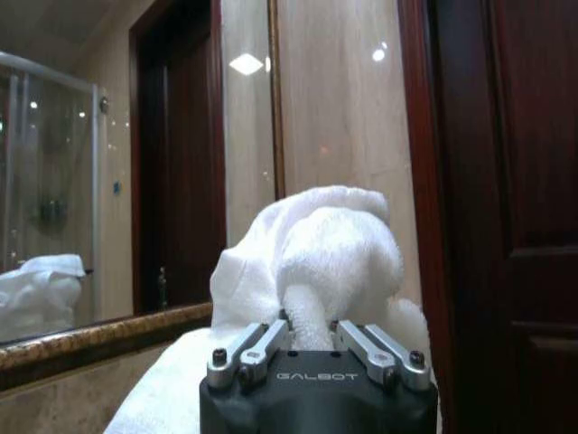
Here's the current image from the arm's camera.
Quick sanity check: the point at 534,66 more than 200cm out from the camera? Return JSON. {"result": false}
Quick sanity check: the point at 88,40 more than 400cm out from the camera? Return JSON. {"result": false}
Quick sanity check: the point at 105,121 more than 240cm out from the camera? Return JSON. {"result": false}
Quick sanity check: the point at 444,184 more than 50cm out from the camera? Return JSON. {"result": true}
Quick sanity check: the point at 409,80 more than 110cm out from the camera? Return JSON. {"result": false}
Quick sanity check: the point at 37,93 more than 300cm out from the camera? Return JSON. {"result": false}
